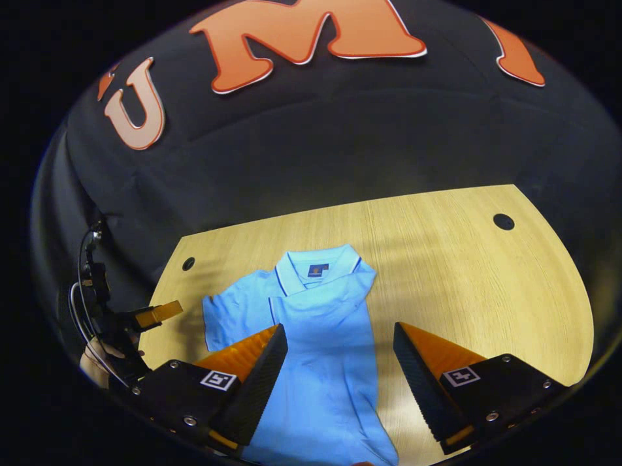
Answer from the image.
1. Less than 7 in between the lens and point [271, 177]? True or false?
False
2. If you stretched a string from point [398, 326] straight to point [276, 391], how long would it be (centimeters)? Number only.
25
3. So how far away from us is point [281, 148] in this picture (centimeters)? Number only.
38
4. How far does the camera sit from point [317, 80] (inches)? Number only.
10
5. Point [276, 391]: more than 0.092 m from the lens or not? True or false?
True
